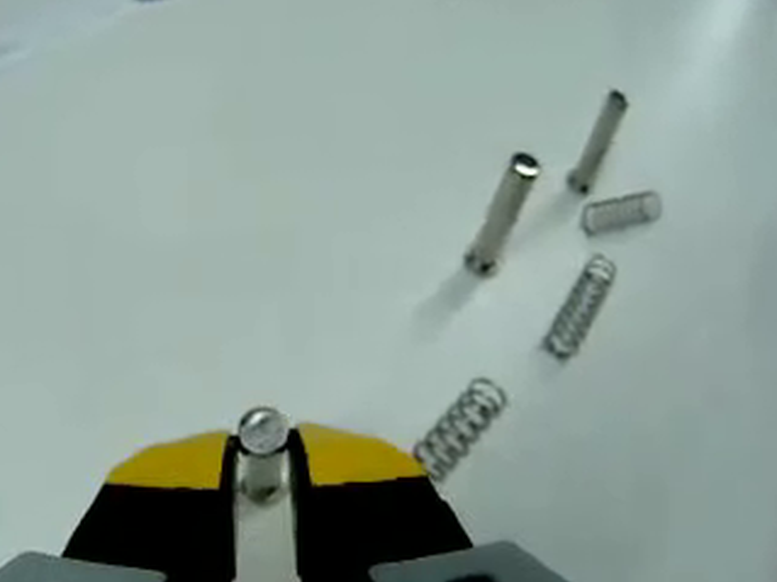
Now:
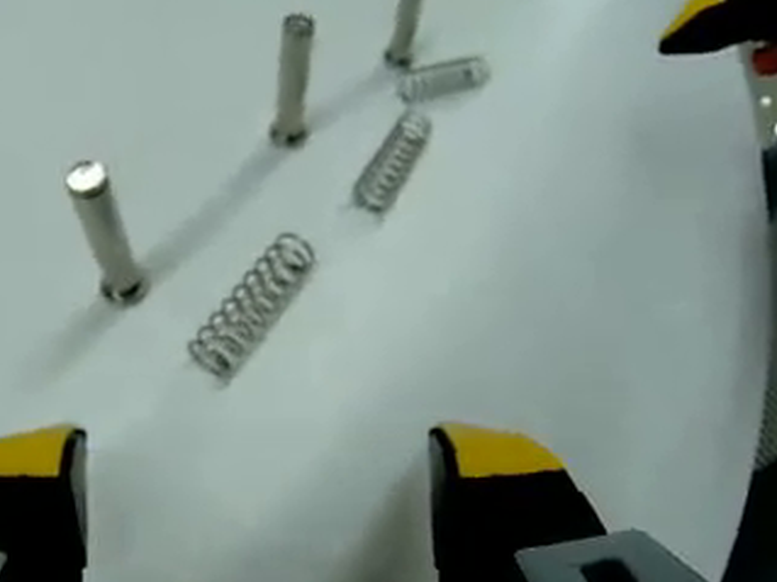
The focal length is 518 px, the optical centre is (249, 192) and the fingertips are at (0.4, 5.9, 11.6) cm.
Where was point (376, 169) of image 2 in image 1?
[567, 316]
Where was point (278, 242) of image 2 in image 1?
[473, 387]
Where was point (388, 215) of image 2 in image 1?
[571, 360]
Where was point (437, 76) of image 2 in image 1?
[614, 209]
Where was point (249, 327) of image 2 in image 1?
[440, 468]
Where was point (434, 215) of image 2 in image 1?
[609, 364]
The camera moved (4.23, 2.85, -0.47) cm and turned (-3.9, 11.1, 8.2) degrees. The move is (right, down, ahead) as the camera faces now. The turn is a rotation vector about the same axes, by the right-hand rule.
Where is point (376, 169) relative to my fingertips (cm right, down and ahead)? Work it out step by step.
In image 1: (567, 316)
Lens distortion: too large to triangulate
Depth by eye ≈ 20.1 cm
Right of the camera = (x - centre x) * depth / focal length = (376 - 249) * 20.1 / 518 = 4.9 cm
Down from the camera = (y - centre y) * depth / focal length = (169 - 192) * 20.1 / 518 = -0.9 cm
From the fingertips = (right, down, depth) - fingertips = (4.9, -0.9, 20.1) - (0.4, 5.9, 11.6) = (4.5, -6.8, 8.5) cm
Between the fingers? no
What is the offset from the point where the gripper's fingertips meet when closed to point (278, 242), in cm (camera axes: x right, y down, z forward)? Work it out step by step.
In image 1: (473, 387)
Lens distortion: too large to triangulate
Depth by eye ≈ 17.6 cm
Right of the camera = (x - centre x) * depth / focal length = (278 - 249) * 17.6 / 518 = 1.0 cm
Down from the camera = (y - centre y) * depth / focal length = (242 - 192) * 17.6 / 518 = 1.7 cm
From the fingertips = (right, down, depth) - fingertips = (1.0, 1.7, 17.6) - (0.4, 5.9, 11.6) = (0.6, -4.2, 6.0) cm
Between the fingers? no
